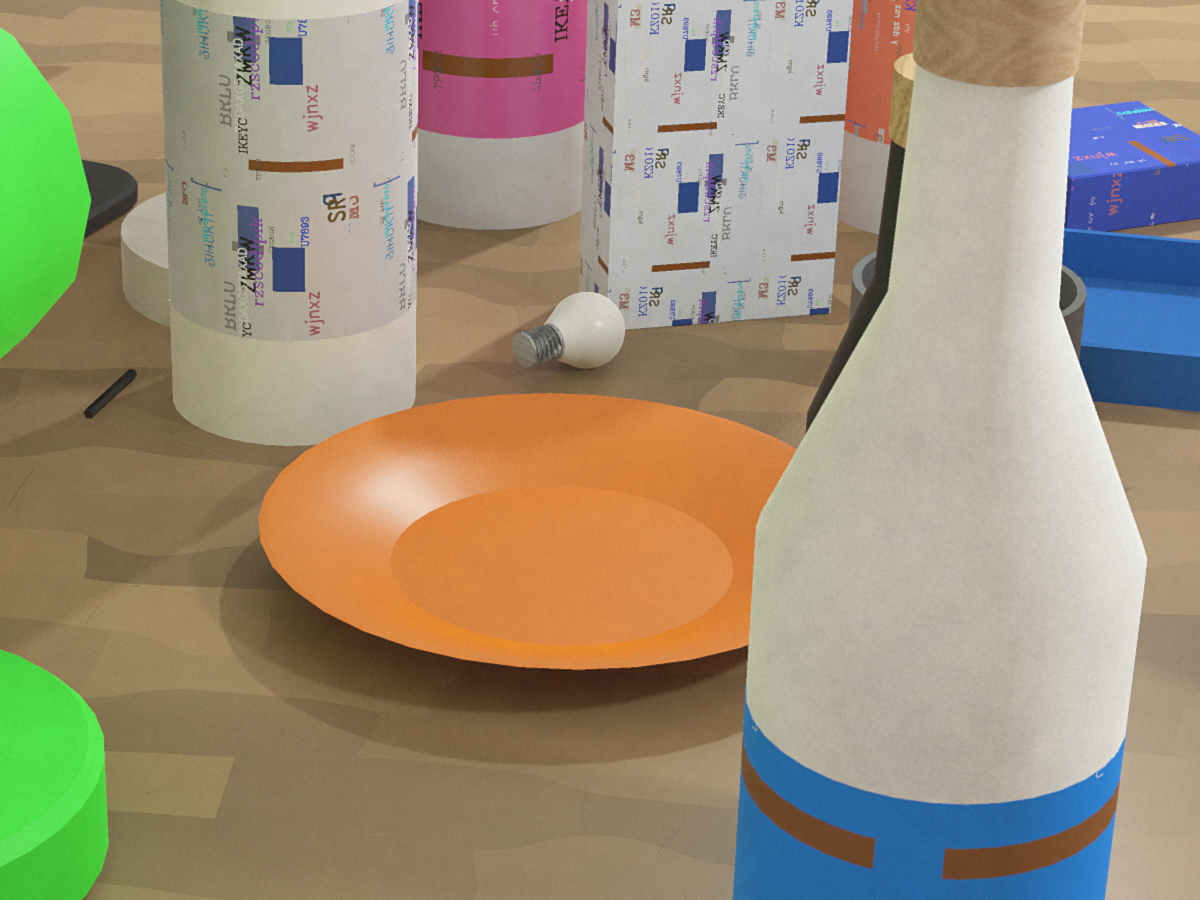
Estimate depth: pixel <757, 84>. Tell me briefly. Roughly 1.111 metres.
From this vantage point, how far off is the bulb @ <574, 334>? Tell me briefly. About 1.088 metres.
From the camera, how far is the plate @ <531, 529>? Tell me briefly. Maybe 0.977 metres.
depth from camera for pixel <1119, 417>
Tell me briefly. Pixel <1119, 417> sits about 1.083 metres away.
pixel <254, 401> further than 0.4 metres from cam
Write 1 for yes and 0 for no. 1
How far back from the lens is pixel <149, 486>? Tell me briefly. 1.006 metres from the camera.
